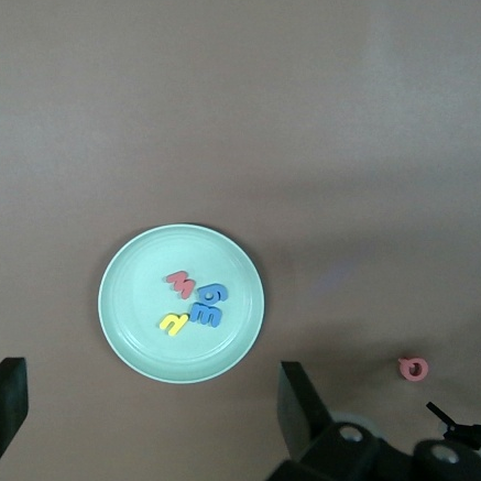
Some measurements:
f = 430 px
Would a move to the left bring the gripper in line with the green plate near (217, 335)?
No.
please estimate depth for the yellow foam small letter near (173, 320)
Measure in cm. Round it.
53 cm or so.
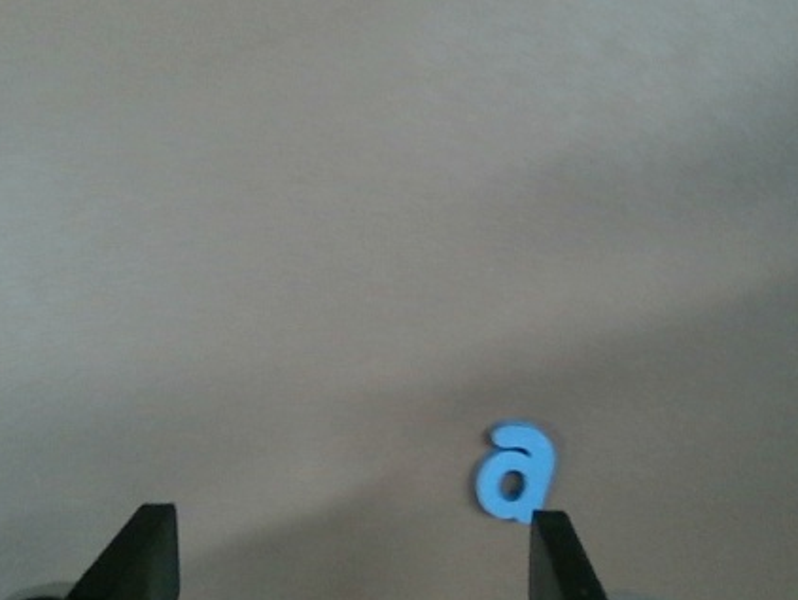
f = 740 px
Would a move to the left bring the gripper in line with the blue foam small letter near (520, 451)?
No.
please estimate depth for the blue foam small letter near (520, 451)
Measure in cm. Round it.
25 cm or so.
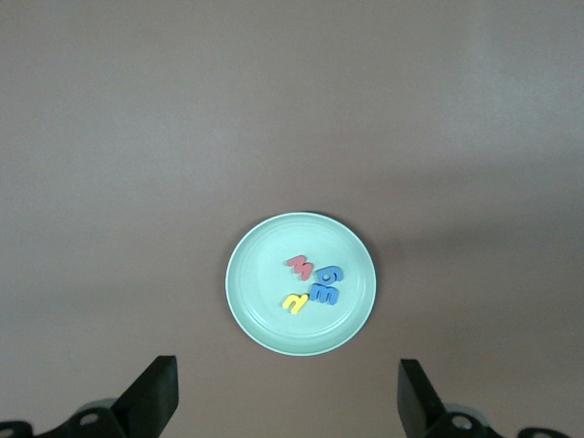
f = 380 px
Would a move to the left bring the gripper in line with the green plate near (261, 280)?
Yes.
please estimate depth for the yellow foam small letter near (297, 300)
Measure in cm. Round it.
52 cm or so.
